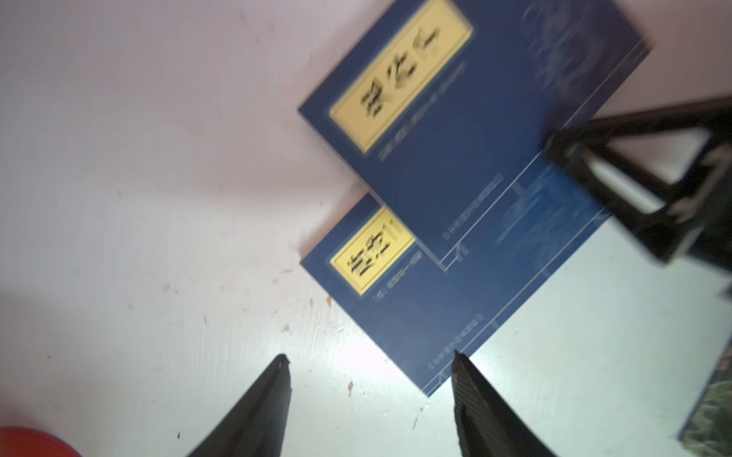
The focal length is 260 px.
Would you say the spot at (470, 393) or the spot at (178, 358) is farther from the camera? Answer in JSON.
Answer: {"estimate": "spot at (178, 358)"}
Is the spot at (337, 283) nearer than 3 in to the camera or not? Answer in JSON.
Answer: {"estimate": false}
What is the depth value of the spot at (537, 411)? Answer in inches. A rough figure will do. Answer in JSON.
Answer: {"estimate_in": 8}
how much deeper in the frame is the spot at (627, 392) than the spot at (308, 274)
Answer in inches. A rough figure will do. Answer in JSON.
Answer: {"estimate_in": 1}
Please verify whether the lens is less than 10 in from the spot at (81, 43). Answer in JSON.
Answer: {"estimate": true}
